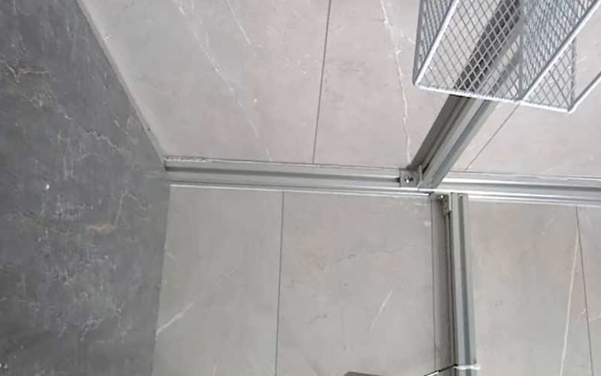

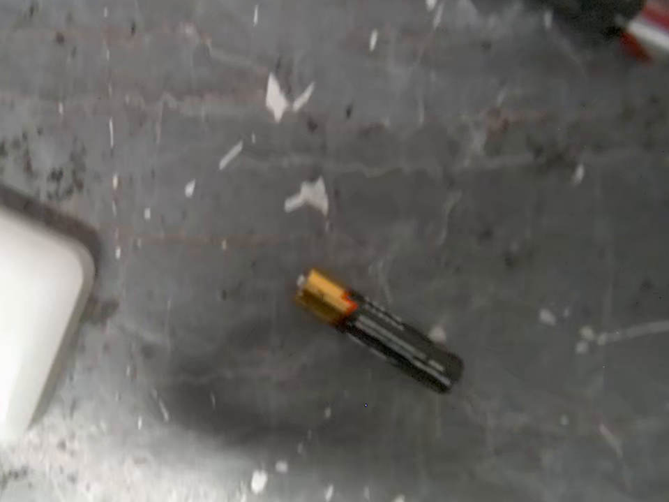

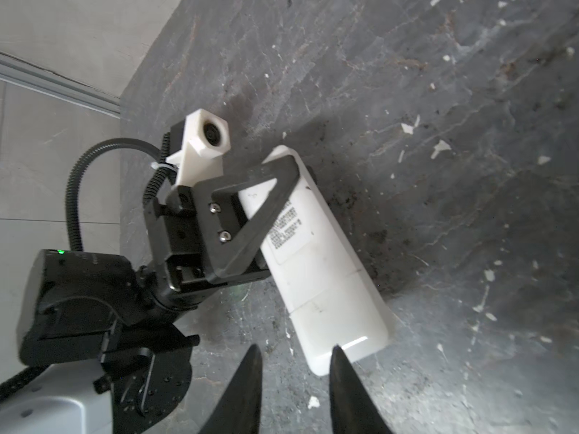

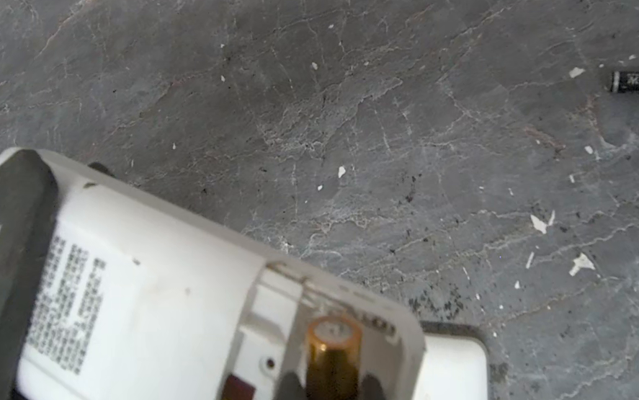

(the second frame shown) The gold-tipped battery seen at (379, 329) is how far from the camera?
Roughly 13 centimeters
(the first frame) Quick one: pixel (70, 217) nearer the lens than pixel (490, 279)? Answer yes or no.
Yes
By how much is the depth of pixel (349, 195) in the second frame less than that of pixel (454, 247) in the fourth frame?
13 centimeters
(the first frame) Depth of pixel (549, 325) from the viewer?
Roughly 81 centimeters
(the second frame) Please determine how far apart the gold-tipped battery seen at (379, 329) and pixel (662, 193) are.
Roughly 7 centimeters
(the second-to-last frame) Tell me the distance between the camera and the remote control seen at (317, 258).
Roughly 14 centimeters
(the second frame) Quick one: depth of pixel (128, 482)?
Roughly 12 centimeters
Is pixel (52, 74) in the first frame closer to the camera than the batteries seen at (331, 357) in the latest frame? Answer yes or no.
No
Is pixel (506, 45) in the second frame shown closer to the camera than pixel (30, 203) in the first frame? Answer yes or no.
Yes
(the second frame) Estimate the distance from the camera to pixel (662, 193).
Roughly 14 centimeters
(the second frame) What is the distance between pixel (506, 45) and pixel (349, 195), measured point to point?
Roughly 5 centimeters
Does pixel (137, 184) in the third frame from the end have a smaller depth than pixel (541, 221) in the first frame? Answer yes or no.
Yes
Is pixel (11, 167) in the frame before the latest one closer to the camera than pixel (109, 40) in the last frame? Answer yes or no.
No
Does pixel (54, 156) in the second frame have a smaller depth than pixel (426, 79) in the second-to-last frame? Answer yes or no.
Yes
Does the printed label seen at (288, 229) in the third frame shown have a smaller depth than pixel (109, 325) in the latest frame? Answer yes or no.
No
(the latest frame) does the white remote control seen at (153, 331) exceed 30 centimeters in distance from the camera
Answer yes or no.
No
